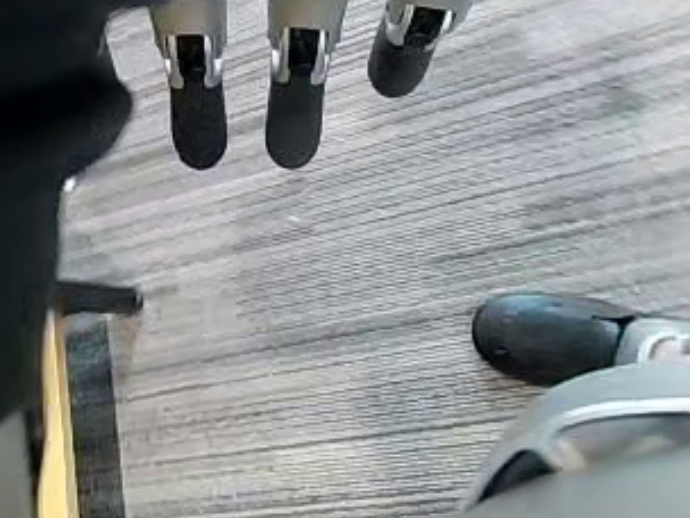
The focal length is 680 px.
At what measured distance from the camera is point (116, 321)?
639 mm

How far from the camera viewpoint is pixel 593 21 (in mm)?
535

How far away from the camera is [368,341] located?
0.576 metres

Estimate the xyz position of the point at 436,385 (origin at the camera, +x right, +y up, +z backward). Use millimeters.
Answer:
(69, -95, -560)

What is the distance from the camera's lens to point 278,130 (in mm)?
173

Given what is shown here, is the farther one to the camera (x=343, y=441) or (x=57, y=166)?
(x=343, y=441)

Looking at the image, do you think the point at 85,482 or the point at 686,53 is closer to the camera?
the point at 686,53

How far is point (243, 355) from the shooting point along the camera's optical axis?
0.603 meters

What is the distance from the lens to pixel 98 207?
0.651m

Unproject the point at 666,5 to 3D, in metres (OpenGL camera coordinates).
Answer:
(0.235, 0.189, -0.522)

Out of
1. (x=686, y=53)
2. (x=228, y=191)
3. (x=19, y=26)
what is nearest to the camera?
(x=19, y=26)

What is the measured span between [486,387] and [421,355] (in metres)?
0.053

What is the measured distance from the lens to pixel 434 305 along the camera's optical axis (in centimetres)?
56.2

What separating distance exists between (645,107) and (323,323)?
0.295m

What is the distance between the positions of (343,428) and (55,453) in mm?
232

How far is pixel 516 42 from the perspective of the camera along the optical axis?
21.64 inches

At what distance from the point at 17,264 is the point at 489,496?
120 millimetres

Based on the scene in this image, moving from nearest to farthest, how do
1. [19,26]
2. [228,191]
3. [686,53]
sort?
[19,26], [686,53], [228,191]

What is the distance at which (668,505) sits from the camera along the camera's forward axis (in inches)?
4.54

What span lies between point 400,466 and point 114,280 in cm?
30.6

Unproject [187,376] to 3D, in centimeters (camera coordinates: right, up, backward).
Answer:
(-14.2, -10.4, -61.7)

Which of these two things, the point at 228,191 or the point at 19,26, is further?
the point at 228,191
